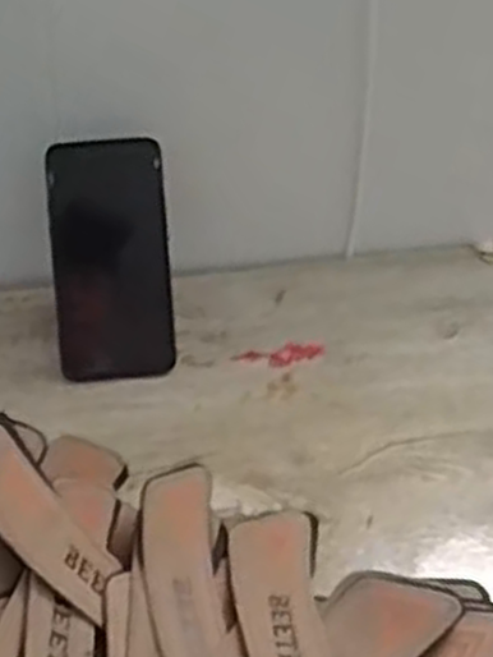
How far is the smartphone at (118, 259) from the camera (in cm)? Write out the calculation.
Opposite edges: (101, 140), (119, 379)
Actual span across the line of sight ≈ 17.0 cm
Apparent span = √((119 - 101)² + (379 - 140)²) = 240 px
Focal length ≈ 1030 px
Distance = focal length × actual span / apparent span = 1030 × 17.0 / 240 = 73.0 cm
